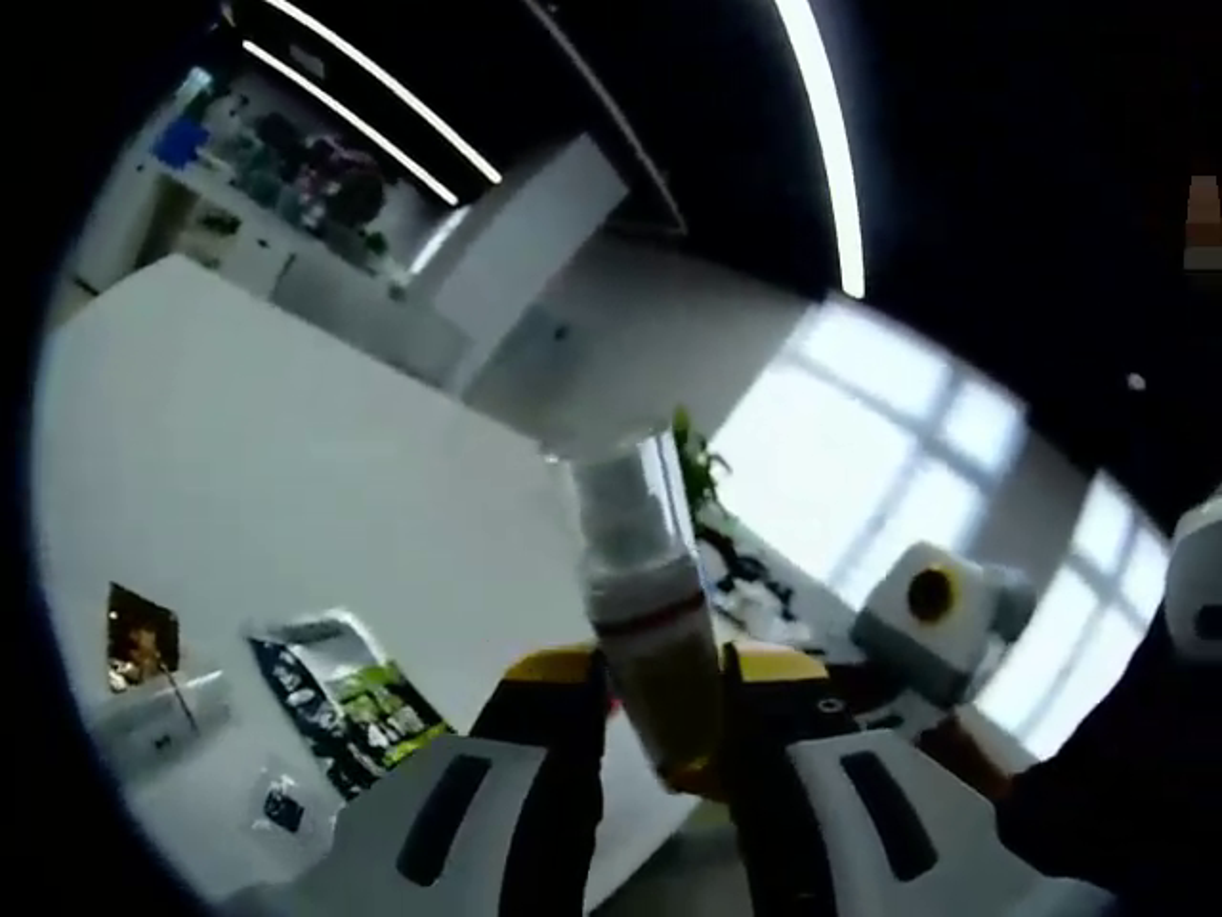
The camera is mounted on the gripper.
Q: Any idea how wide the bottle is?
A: 2.6 cm.
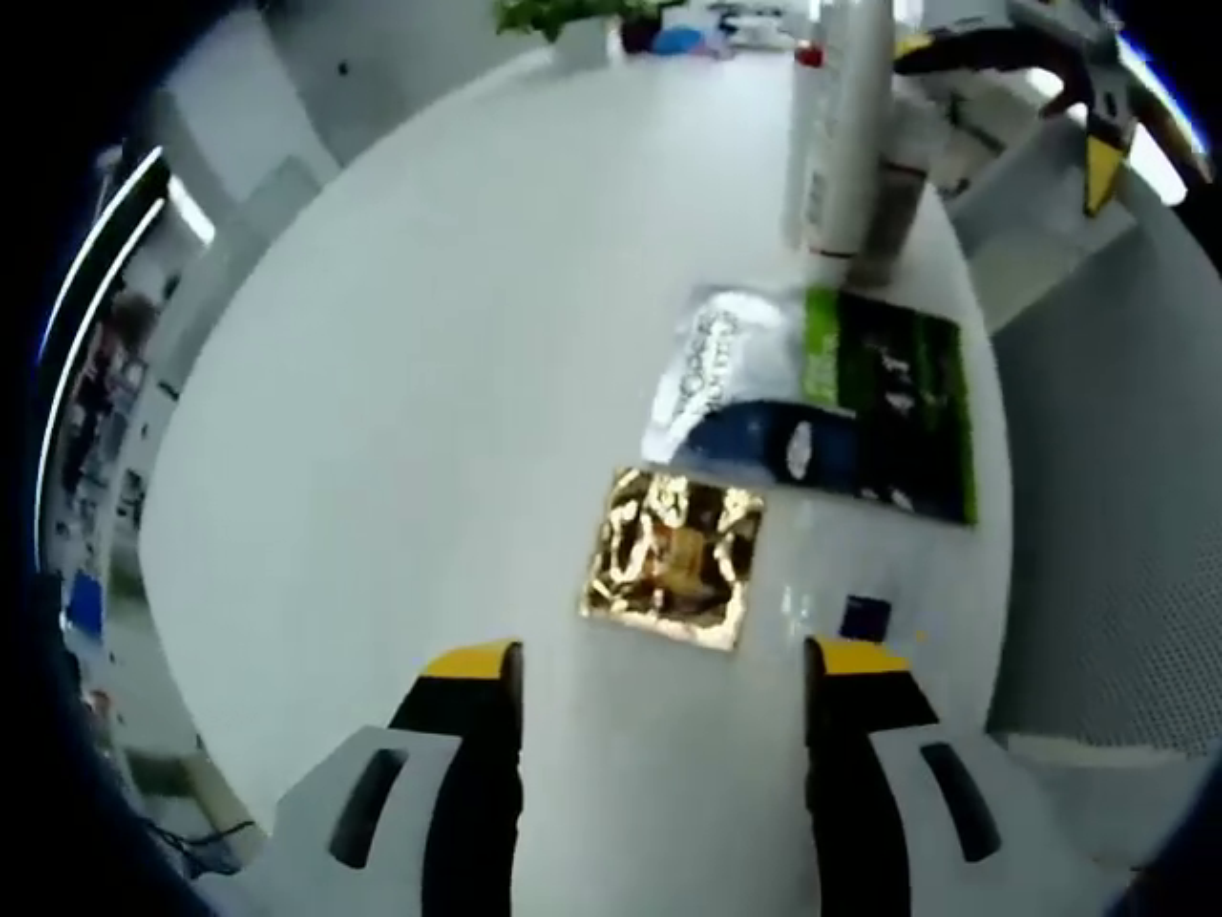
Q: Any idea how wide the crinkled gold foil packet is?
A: 6.2 cm.
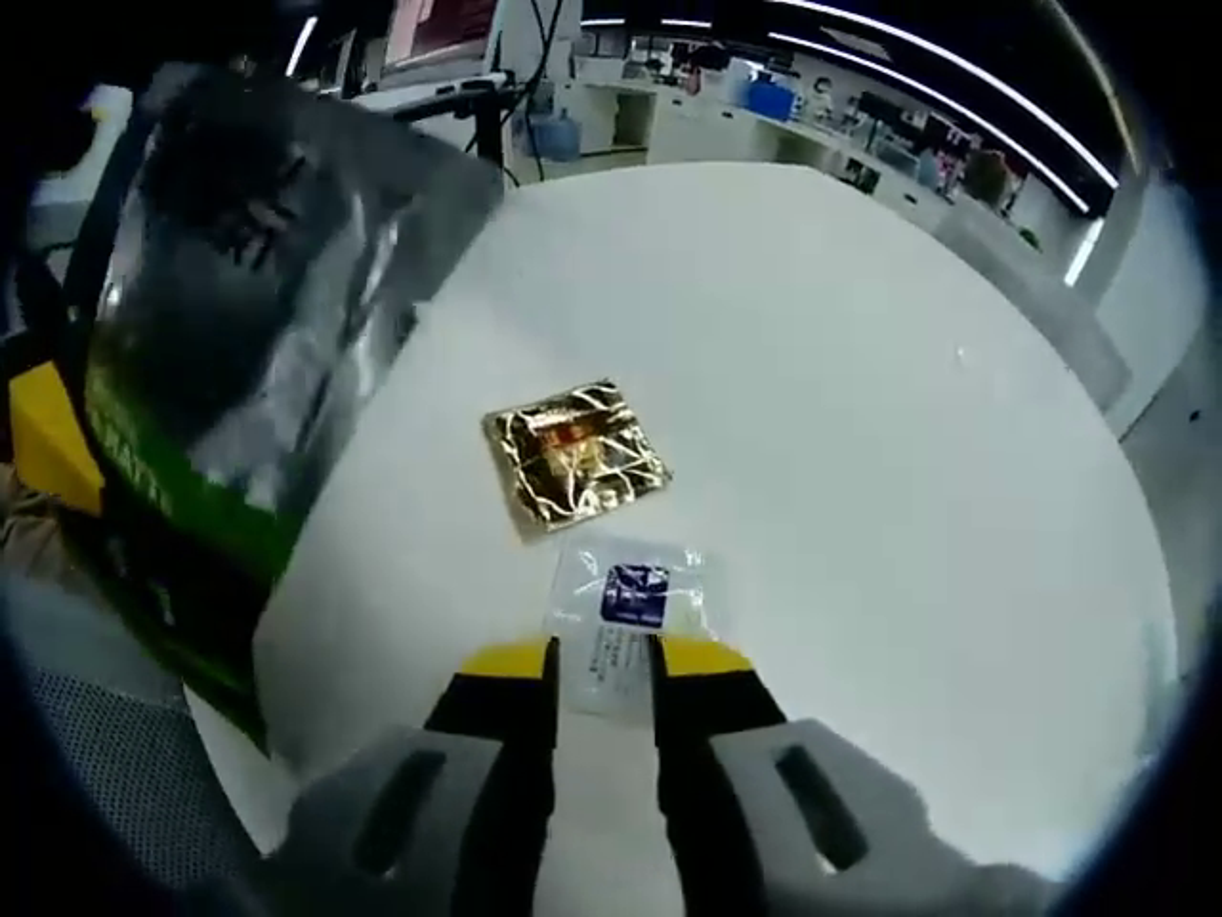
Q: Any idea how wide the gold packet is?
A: 6.0 cm.
